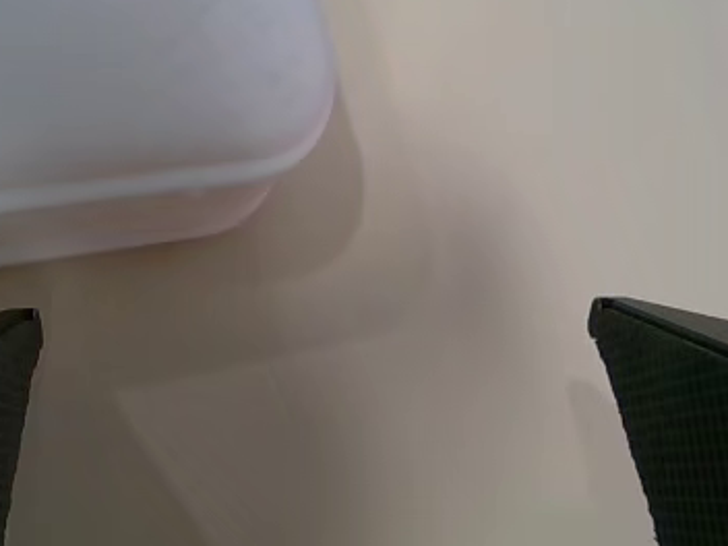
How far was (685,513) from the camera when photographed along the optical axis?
0.086 meters

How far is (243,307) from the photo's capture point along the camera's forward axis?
0.112 metres

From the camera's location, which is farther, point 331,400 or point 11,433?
point 331,400

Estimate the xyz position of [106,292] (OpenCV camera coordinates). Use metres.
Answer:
(-0.034, 0.003, 0.103)

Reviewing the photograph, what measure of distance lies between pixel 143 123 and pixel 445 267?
6.0 centimetres

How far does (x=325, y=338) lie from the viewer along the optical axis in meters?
0.117

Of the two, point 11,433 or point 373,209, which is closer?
point 11,433

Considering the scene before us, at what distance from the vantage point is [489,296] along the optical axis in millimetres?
131

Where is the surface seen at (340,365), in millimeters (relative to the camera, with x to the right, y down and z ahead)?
(-4, 13, 117)

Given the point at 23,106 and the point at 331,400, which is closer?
the point at 23,106

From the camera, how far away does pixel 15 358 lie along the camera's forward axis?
0.257 ft

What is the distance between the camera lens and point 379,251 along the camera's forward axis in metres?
0.126

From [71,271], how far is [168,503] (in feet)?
0.105

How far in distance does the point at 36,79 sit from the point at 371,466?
0.067 meters

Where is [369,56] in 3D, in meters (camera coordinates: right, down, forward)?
(0.001, -0.036, 0.135)

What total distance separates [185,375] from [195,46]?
42 millimetres

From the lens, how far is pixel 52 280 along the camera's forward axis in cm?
10.0

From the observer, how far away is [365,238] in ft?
0.410

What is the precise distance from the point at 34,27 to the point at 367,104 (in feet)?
0.202

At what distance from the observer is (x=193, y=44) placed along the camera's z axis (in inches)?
3.54
